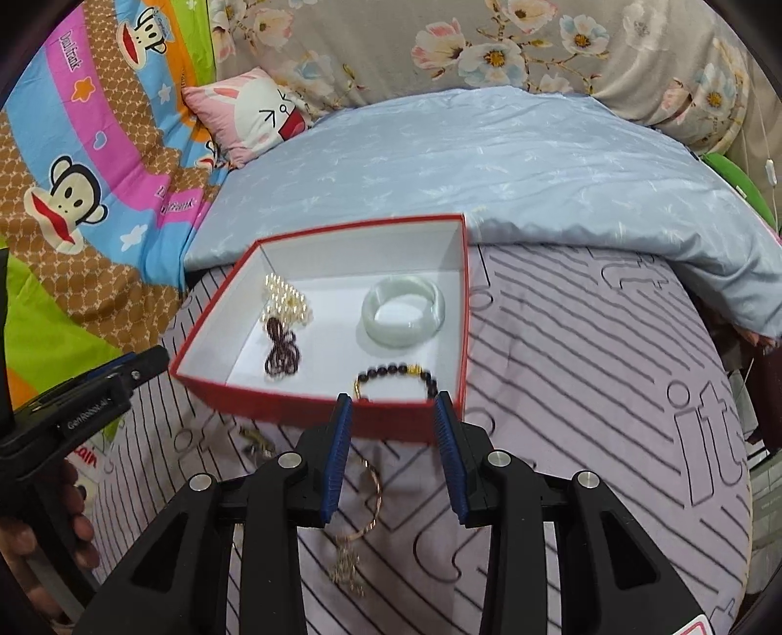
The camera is 0.20 meters above the bed.
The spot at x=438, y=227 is 0.05 meters above the bed.
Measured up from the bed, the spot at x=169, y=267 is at 0.04 meters.
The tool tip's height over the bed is 0.08 meters.
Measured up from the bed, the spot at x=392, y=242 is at 0.04 meters.
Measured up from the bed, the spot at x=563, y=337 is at 0.00 meters.
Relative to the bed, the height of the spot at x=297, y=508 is 0.13 meters.
